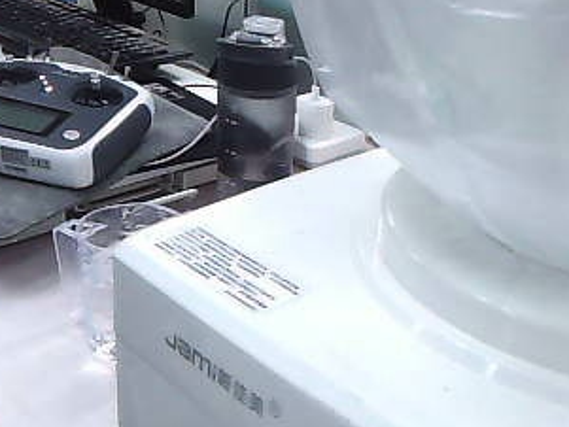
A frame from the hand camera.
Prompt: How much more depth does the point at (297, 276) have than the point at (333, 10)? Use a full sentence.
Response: The depth gap between the point at (333, 10) and the farther point at (297, 276) is 50 mm.

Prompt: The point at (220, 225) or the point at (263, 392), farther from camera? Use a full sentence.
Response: Between the point at (220, 225) and the point at (263, 392), the object deeper in the scene is the point at (220, 225).

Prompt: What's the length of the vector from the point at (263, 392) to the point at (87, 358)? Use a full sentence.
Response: Measured in 3D, the distance from the point at (263, 392) to the point at (87, 358) is 365 mm.

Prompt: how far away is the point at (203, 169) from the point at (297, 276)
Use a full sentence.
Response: The direct distance between the point at (297, 276) and the point at (203, 169) works out to 524 mm.

